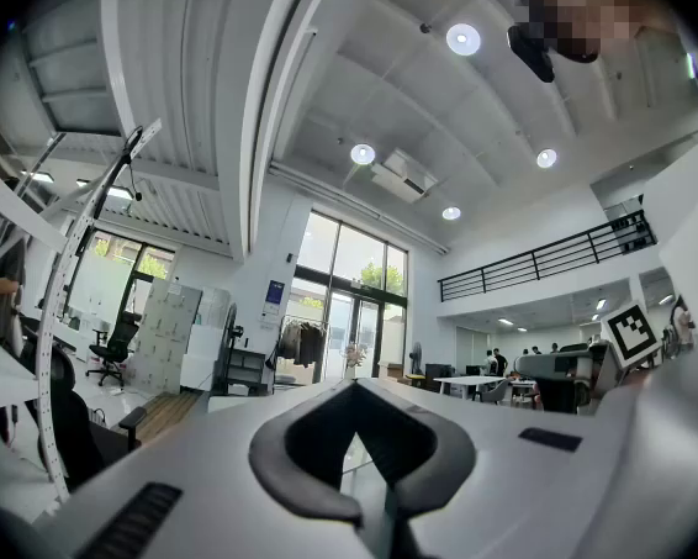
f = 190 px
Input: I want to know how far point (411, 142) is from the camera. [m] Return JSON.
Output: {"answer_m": 4.01}
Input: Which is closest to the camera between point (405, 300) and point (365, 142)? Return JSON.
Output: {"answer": "point (365, 142)"}
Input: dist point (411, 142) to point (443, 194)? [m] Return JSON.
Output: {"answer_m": 2.05}
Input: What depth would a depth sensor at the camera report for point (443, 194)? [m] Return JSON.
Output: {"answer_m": 5.28}
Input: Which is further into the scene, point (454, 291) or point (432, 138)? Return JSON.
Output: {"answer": "point (454, 291)"}
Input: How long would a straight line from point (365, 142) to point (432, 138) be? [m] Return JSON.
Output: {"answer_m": 1.67}
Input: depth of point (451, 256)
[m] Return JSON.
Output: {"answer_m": 6.12}
